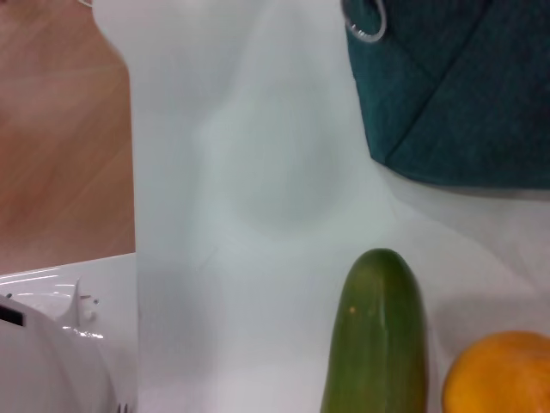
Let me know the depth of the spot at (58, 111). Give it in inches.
50.7 inches
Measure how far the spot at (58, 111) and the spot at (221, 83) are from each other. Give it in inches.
42.5 inches
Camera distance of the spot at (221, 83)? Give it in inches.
13.6 inches
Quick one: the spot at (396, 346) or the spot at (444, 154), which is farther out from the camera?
the spot at (444, 154)
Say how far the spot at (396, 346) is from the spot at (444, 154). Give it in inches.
4.1 inches
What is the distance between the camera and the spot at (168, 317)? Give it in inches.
11.4 inches
